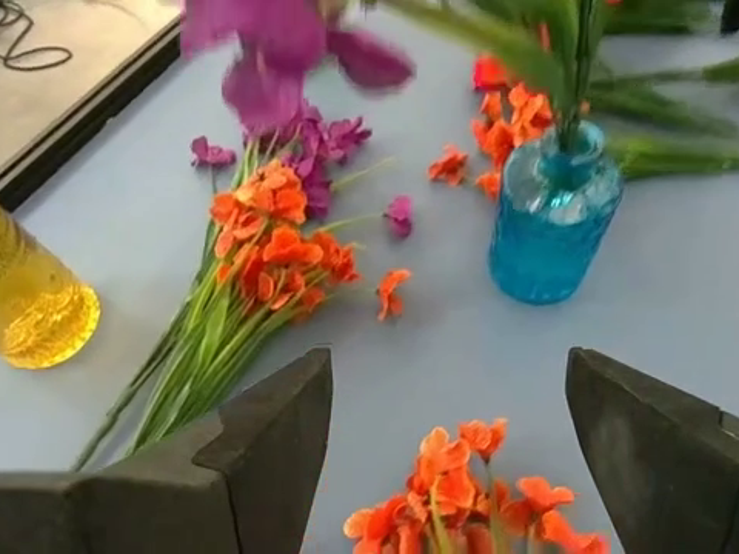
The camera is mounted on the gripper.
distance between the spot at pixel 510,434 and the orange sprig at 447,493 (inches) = 2.2
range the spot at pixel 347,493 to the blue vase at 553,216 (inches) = 7.1
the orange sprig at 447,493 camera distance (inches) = 9.3
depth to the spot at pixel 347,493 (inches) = 10.5
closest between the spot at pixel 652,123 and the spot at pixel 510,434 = spot at pixel 510,434
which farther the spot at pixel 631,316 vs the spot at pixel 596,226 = spot at pixel 631,316
